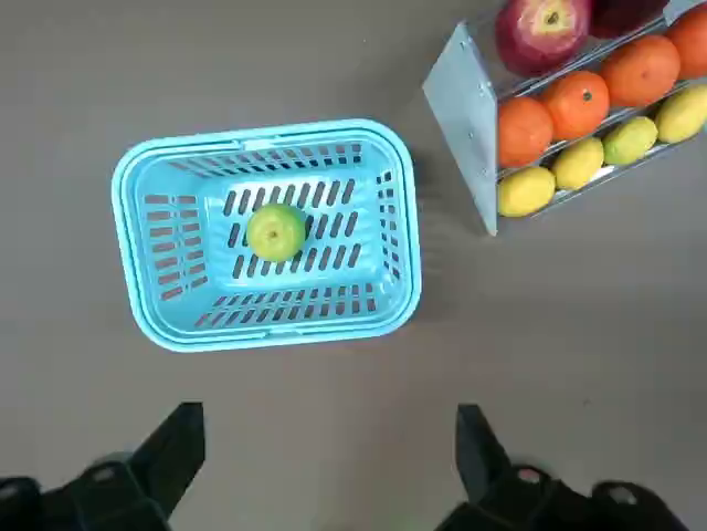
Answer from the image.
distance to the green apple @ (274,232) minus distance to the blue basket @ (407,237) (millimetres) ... 112
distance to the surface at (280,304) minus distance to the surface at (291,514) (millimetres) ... -141
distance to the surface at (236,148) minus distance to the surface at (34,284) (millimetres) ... -194
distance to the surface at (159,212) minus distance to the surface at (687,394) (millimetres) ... -159
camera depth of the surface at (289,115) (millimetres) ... 611
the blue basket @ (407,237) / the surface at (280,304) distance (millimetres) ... 205
